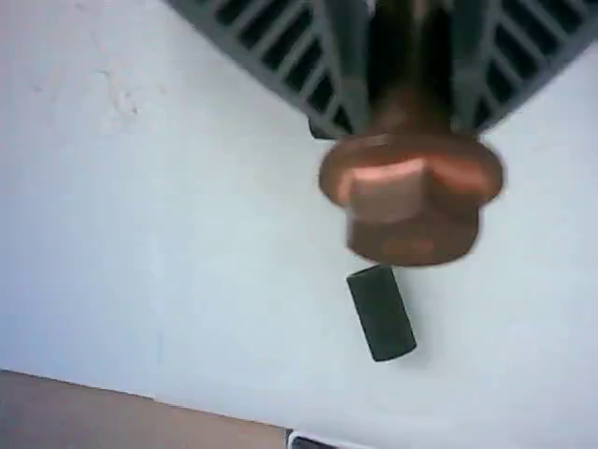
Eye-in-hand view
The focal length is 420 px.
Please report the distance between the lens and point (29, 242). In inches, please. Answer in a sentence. The camera is separated from point (29, 242) by 11.0 inches.
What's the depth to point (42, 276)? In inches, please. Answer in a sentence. Looking through the camera, point (42, 276) is about 11.0 inches away.
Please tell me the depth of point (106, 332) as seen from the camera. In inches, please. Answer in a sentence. The camera is separated from point (106, 332) by 11.3 inches.
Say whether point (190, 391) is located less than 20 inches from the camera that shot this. Yep
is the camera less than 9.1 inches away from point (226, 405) Nope
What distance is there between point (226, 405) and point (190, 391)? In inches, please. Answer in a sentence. The direct distance between point (226, 405) and point (190, 391) works out to 1.1 inches.
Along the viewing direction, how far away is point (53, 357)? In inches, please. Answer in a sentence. From where the picture was taken, point (53, 357) is about 10.8 inches away.
